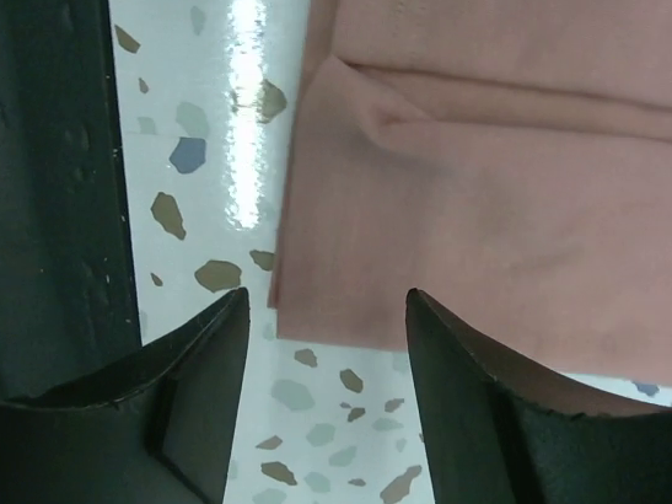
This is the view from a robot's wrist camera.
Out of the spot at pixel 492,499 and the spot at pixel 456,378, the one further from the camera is the spot at pixel 456,378.
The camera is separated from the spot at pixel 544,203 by 7.0 in.
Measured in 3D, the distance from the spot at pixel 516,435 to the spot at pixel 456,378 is 1.2 in.
